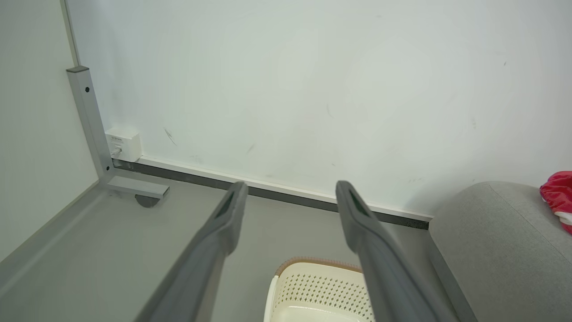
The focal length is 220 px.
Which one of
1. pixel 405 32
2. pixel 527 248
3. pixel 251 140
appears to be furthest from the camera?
pixel 251 140

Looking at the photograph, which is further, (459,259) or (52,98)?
(459,259)

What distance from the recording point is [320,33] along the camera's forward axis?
20.75 inches

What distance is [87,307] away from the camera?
427 mm

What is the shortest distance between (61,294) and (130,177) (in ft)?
1.278

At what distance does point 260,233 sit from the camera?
0.682m

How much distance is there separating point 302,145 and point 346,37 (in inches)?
12.35

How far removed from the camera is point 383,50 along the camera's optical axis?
1.765 ft

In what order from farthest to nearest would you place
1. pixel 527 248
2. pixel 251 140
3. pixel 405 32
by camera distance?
pixel 251 140 > pixel 405 32 > pixel 527 248

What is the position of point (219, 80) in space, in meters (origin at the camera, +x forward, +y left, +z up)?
(0.603, 0.185, 0.248)

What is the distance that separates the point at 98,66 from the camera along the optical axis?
596 mm

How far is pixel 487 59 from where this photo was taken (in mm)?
529

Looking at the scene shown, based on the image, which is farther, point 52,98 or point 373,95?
point 373,95

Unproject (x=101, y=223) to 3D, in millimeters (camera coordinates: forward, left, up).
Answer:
(588, 513, -150)

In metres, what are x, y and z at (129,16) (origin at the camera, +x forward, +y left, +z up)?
(0.527, 0.392, 0.386)

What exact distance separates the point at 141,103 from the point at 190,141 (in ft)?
0.577

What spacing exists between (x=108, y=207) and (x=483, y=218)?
1.029m

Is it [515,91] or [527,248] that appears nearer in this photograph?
[527,248]

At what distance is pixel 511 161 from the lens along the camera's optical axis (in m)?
0.679

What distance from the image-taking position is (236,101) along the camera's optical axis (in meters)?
0.632

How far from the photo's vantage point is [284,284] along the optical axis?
0.479 metres

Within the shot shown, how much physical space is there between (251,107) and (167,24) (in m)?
0.288

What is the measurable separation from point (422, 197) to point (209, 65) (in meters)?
0.821
